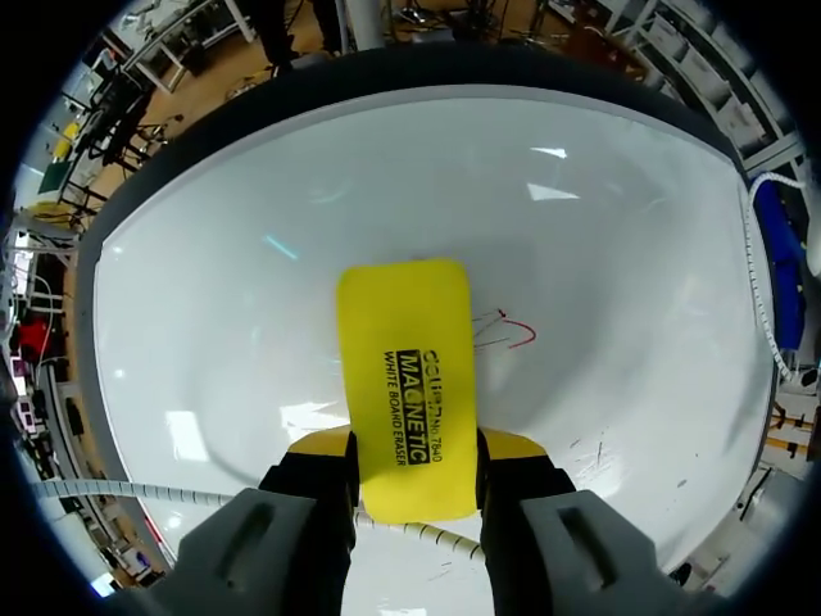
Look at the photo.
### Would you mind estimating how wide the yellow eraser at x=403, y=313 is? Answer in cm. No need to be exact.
roughly 5 cm

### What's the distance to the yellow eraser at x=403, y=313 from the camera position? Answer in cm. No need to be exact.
Somewhere near 10 cm.

